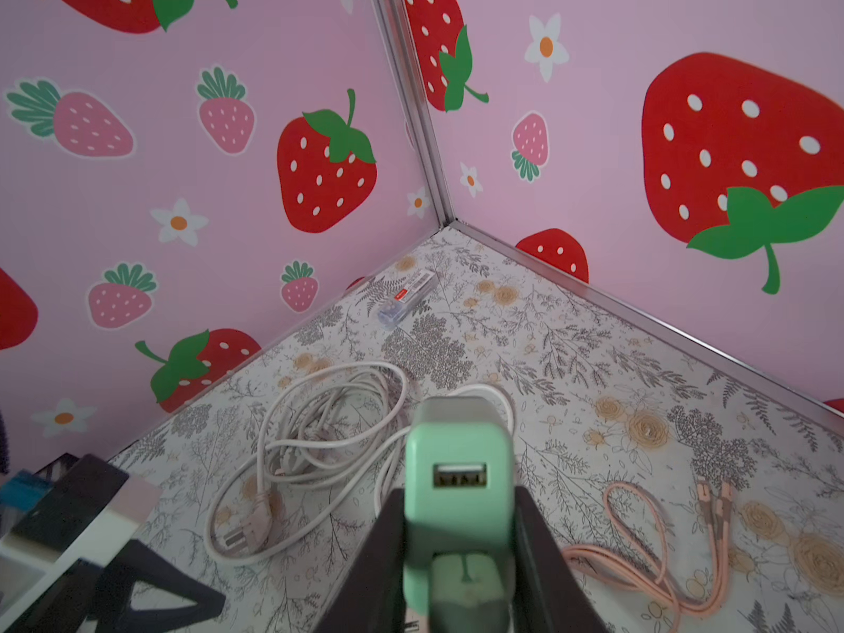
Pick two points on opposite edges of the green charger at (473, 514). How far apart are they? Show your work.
Physical size ≈ 2.3 cm
Opposite edges: (404, 514), (513, 514)
Apparent size = 513 - 404 = 109 px
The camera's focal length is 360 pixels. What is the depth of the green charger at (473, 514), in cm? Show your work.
Distance = focal length × physical size / apparent size = 360 × 2.3 / 109 = 7.6 cm
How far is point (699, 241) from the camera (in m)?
0.387
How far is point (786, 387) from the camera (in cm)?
38.9
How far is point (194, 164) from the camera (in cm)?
48.6
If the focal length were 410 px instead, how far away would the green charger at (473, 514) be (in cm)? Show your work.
Distance = focal length × physical size / apparent size = 410 × 2.3 / 109 = 8.7 cm
